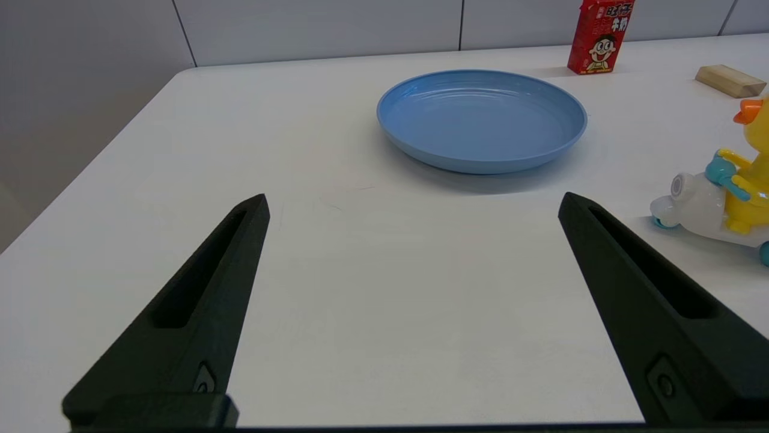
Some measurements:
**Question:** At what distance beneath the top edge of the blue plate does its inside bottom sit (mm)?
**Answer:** 21

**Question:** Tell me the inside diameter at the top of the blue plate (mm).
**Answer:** 189

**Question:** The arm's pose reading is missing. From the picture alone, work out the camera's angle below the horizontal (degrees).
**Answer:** 40

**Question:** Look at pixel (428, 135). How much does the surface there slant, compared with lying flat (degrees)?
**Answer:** 1

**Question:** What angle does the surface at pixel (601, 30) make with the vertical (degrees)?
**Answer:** 0

